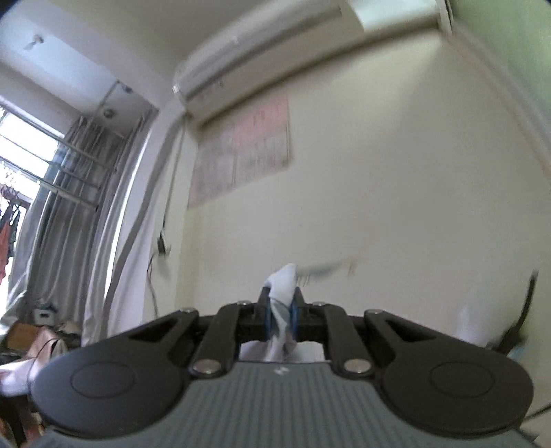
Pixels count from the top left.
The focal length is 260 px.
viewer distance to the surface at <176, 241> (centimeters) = 102.0
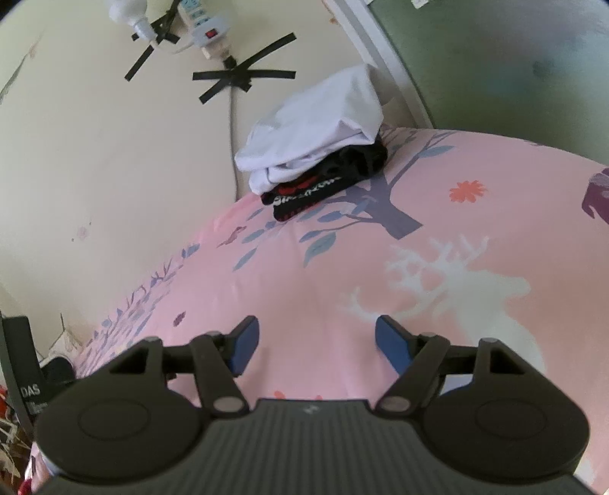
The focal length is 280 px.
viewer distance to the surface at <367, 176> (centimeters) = 30.9
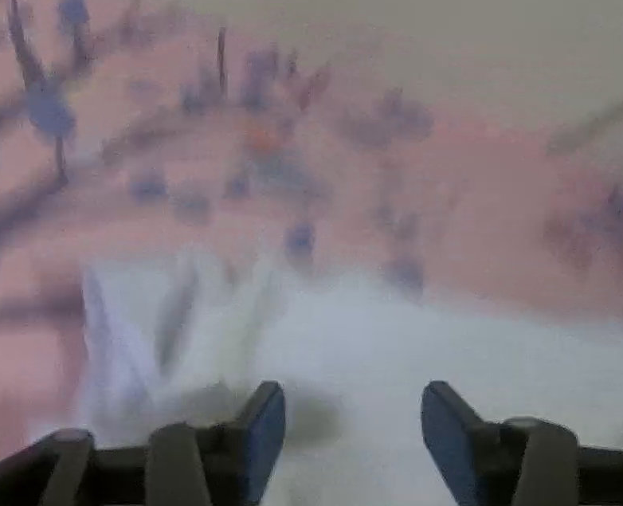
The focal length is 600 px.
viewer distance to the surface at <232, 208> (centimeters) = 29.2
